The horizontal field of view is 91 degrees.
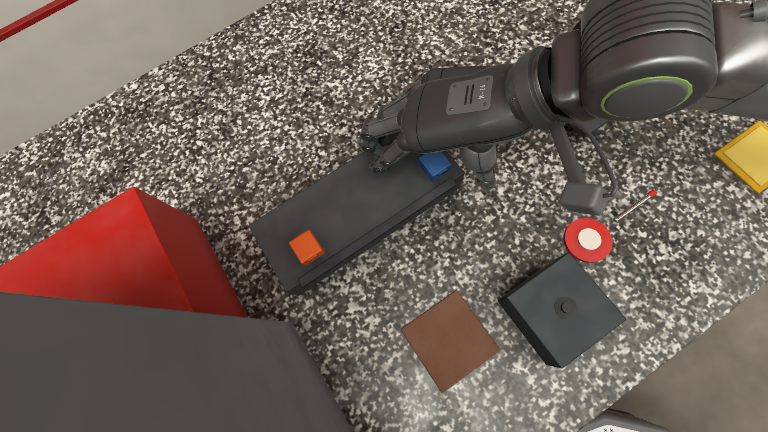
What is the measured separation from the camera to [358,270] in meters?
0.50

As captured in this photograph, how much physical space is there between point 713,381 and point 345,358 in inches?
54.91

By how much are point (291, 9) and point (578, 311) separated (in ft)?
2.08

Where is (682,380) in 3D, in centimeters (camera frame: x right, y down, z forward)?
(97.5, 53.8, 122.8)

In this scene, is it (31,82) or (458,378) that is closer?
(458,378)

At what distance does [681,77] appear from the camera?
0.716 feet

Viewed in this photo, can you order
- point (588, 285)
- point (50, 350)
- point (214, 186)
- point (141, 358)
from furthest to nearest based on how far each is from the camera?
point (214, 186), point (588, 285), point (141, 358), point (50, 350)

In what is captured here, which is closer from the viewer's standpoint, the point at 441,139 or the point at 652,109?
the point at 652,109

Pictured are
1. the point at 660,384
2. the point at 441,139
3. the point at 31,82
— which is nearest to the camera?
the point at 441,139

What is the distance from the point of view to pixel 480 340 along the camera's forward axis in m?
0.46

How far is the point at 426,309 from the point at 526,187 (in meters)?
0.22

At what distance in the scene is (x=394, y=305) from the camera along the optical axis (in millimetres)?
482

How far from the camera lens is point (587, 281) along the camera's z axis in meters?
0.42

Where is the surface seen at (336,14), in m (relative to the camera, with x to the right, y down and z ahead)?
(-0.080, -0.340, 0.634)

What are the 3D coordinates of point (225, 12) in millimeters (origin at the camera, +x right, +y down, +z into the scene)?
(-713, -915, 1689)

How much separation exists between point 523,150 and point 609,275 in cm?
19.8

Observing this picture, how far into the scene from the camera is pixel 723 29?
0.23 m

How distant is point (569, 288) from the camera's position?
1.361ft

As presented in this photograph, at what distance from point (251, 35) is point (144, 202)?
0.37 metres

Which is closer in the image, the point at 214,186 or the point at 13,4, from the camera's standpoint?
the point at 214,186

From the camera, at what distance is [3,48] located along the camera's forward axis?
4.376 feet

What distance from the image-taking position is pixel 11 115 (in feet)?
5.00

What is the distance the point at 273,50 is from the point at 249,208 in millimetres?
276
